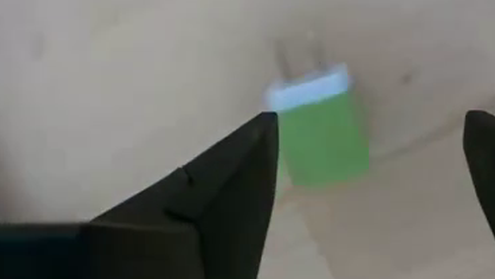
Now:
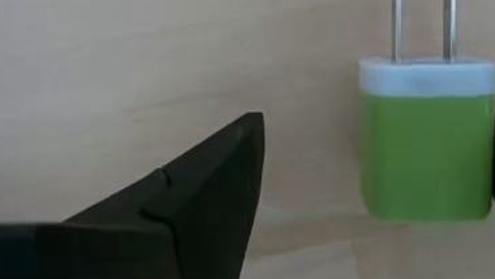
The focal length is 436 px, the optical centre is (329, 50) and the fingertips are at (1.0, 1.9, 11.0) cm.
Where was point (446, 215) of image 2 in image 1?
[343, 171]
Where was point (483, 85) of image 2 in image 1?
[338, 87]
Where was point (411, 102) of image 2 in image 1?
[299, 109]
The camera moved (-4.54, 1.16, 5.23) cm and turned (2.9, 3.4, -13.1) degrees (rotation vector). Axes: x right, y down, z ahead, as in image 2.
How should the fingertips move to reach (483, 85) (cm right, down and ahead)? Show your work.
Match in image 1: (338, 87)
Lens distortion: small
Corrected for the turn = (338, 87) rotated by (-2.9, -3.4, 13.1) degrees = (301, 107)
Disparity in x = 301 - 483 = -182 px
Pixels from centre = 301 - 329 = -28 px
Depth = (focal length · move right - pixels from centre · move ahead) / disparity = (436 · (-4.54) - (-28) · 5.23) / (-182) = (-1979.44 - (-146.44)) / (-182) = -1833 / (-182) = 10.1 cm
Right of the camera = (x - centre x) · depth / focal length = (483 - 329) · 10.1 / 436 = 3.6 cm
Down from the camera = (y - centre y) · depth / focal length = (85 - 50) · 10.1 / 436 = 0.8 cm
Offset = (right, down, depth) - fingertips = (3.6, 0.8, 10.1) - (1.0, 1.9, 11.0) = (2.6, -1.1, -0.9) cm
Would closing now pinch that exact spot? maybe
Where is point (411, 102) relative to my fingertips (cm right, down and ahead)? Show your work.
Match in image 1: (299, 109)
Lens distortion: small
Corrected for the turn = (299, 109) rotated by (-2.9, -3.4, 13.1) degrees = (257, 120)
Disparity in x = 257 - 411 = -154 px
Pixels from centre = 257 - 329 = -72 px
Depth = (focal length · move right - pixels from centre · move ahead) / disparity = (436 · (-4.54) - (-72) · 5.23) / (-154) = (-1979.44 - (-376.56)) / (-154) = -1602.88 / (-154) = 10.4 cm
Right of the camera = (x - centre x) · depth / focal length = (411 - 329) · 10.4 / 436 = 2.0 cm
Down from the camera = (y - centre y) · depth / focal length = (102 - 50) · 10.4 / 436 = 1.2 cm
Offset = (right, down, depth) - fingertips = (2.0, 1.2, 10.4) - (1.0, 1.9, 11.0) = (1.0, -0.7, -0.6) cm
Would closing now pinch that exact spot? yes
